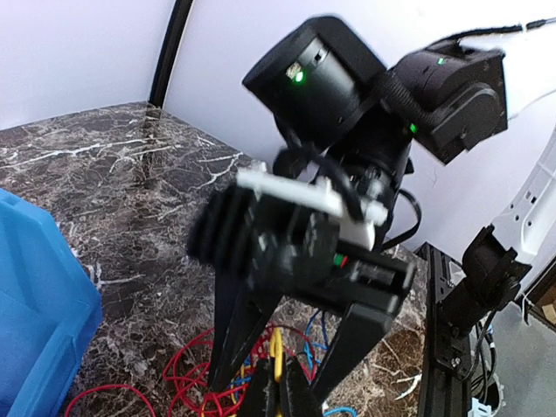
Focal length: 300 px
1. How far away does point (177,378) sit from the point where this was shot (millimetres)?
About 196 millimetres.
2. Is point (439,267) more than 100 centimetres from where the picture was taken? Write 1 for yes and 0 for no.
0
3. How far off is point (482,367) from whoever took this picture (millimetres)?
About 306 millimetres.
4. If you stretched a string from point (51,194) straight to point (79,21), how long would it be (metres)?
About 0.355 metres.
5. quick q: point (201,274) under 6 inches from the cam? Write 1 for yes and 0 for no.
0
